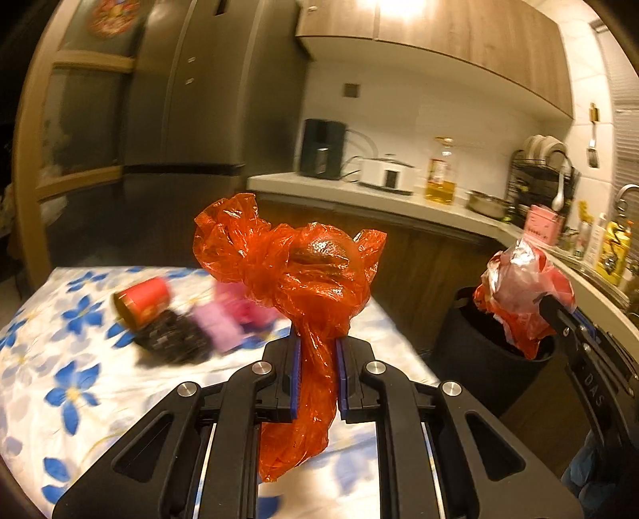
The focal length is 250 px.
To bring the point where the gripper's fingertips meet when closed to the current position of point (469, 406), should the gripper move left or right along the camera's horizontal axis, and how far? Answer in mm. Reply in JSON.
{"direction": "right", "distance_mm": 44}

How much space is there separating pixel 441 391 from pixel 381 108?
4.727 ft

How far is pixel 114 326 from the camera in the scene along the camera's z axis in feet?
0.87

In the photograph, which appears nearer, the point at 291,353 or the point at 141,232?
the point at 291,353

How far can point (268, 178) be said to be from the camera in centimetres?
88.3

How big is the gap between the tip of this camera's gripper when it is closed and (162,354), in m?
0.22

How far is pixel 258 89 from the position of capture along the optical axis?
733 mm

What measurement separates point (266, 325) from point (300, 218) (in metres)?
0.62

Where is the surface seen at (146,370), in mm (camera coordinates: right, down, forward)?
(-205, 131, 222)

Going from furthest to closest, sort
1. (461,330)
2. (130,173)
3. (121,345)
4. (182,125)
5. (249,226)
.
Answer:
(130,173) → (182,125) → (461,330) → (121,345) → (249,226)

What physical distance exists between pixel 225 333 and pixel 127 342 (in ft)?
0.49

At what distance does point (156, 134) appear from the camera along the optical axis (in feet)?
2.50

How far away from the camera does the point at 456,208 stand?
3.184ft

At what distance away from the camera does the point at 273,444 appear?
88 mm

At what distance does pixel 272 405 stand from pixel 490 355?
0.32 m

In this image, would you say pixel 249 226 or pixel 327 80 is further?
pixel 327 80

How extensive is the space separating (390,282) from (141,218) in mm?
1141

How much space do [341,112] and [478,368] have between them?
136.2 cm

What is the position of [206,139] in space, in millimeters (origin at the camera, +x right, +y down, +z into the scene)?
(-395, -432, 734)

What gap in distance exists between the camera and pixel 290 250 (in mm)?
103

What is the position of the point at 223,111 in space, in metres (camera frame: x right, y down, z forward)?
(-0.322, -0.512, 0.686)

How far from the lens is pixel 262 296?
4.21 inches

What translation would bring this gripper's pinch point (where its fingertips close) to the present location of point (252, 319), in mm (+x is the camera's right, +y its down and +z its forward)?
(-87, 44, 188)

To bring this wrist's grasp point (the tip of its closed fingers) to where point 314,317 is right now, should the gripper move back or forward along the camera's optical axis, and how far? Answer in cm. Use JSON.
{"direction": "back", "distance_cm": 3.4}

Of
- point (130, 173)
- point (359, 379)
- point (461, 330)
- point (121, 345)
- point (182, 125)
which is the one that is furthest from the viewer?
point (130, 173)

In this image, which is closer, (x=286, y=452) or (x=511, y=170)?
(x=286, y=452)

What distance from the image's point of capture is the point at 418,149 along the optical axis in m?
1.19
